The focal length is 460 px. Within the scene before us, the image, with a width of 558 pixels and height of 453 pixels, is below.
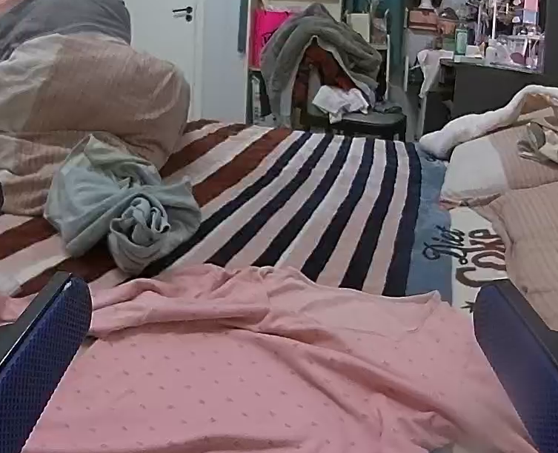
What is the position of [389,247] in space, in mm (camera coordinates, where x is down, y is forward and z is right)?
(39, 762, 186)

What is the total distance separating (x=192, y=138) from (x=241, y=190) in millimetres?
416

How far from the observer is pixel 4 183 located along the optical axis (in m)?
0.73

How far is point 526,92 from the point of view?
103.4 cm

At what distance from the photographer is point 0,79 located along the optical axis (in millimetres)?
730

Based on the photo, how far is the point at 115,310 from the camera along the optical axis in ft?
1.65

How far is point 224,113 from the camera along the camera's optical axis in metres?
3.33

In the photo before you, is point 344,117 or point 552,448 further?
point 344,117

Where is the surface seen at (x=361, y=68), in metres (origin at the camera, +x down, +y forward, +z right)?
(-0.793, 2.189, 0.425)

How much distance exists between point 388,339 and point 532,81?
4.373 ft

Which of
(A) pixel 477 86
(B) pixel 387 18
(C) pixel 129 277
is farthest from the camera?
(B) pixel 387 18

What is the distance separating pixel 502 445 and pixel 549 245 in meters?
0.39

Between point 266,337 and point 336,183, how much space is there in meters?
0.64

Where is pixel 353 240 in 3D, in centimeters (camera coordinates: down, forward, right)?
(2.7, 78.6, 12.8)

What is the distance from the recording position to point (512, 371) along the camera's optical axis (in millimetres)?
92

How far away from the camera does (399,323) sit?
0.55 m

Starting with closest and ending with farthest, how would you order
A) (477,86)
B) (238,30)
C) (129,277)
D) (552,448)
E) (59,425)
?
(552,448) < (59,425) < (129,277) < (477,86) < (238,30)

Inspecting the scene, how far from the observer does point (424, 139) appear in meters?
1.30

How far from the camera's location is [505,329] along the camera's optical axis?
9.7 cm

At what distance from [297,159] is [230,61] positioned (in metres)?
2.24

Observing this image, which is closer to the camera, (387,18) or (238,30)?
(387,18)

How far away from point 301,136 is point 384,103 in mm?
979

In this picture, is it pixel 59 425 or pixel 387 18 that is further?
pixel 387 18
